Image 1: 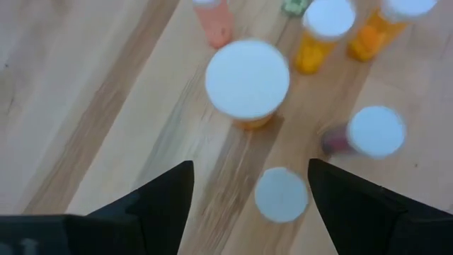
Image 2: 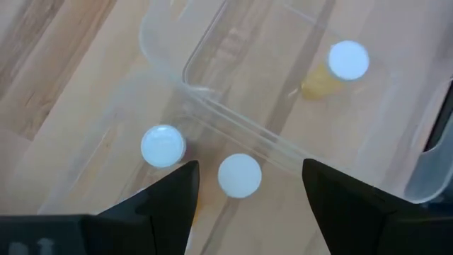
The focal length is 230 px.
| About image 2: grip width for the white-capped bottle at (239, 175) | 0.027 metres |
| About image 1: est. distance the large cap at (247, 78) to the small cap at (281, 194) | 0.064 metres |
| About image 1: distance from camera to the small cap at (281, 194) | 0.117 metres |
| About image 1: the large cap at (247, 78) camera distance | 0.123 metres |
